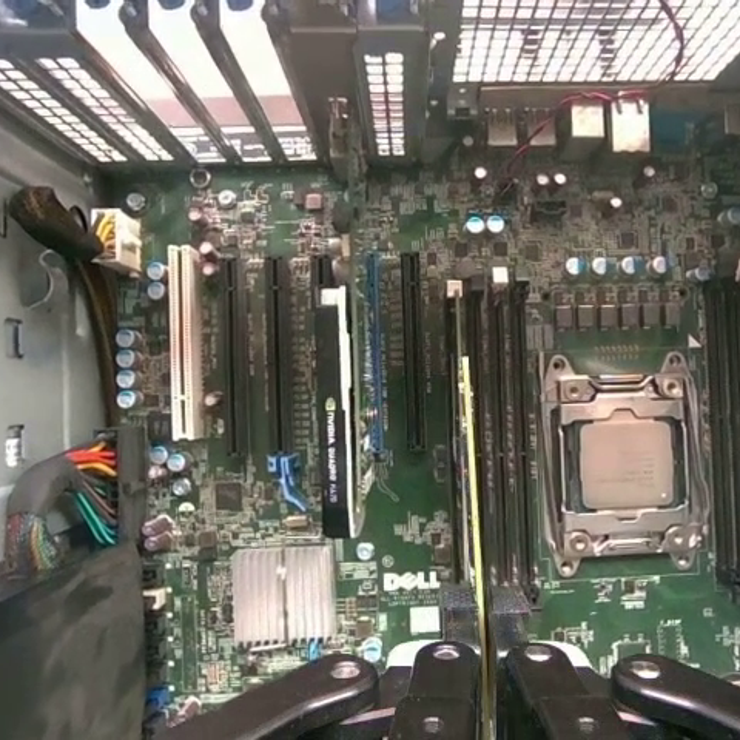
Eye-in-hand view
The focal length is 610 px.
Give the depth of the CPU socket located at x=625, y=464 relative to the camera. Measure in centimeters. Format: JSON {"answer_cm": 28.1}
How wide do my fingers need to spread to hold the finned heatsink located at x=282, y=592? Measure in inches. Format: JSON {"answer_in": 1.8}
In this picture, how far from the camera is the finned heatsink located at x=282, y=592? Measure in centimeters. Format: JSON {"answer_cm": 27.0}
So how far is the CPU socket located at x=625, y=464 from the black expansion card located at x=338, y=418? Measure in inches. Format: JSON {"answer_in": 5.5}
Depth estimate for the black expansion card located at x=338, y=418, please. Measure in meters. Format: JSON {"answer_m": 0.213}
